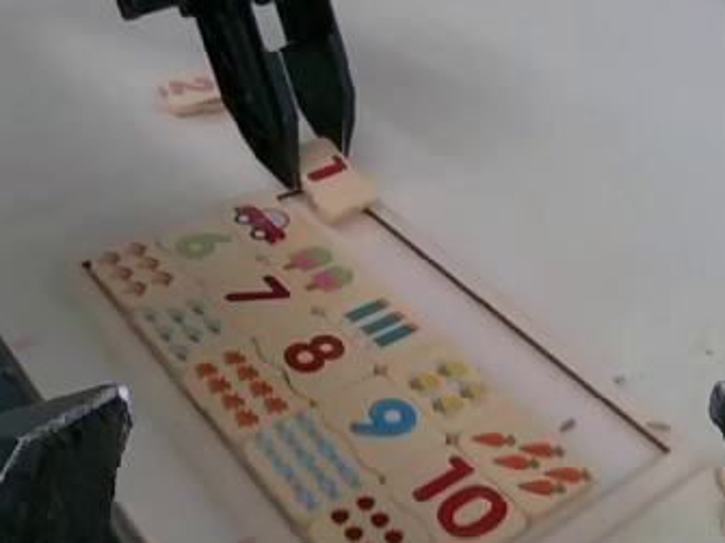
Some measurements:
<question>distance camera point [526, 513]
[meters] Number only.</question>
<answer>0.231</answer>
<question>Where along the depth axis is point [366, 418], counting from the camera (meters)? Number only.</question>
<answer>0.255</answer>
<question>Point [191, 353]: less than 0.2 meters from camera? Reply YES or NO.</question>
<answer>NO</answer>
<question>So how far away from us is point [524, 202] in this picture (meters)? Number only.</question>
<answer>0.365</answer>
<question>Can you tell how far point [362, 265] is from the camera (meters)? Number only.</question>
<answer>0.320</answer>
<question>How far would I have to move to get from point [524, 202] to point [215, 381] in a straight line (meters)? Number only.</question>
<answer>0.166</answer>
